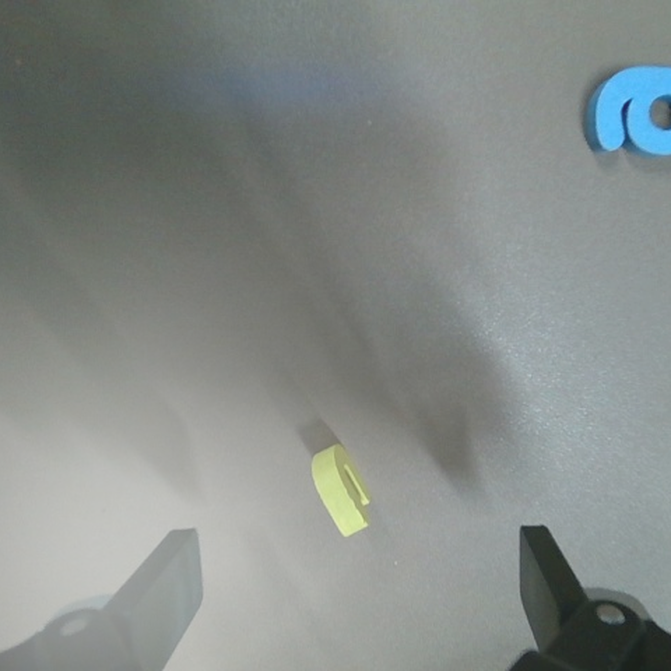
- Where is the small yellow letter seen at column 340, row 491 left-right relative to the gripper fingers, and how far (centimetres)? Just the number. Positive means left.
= 0.6
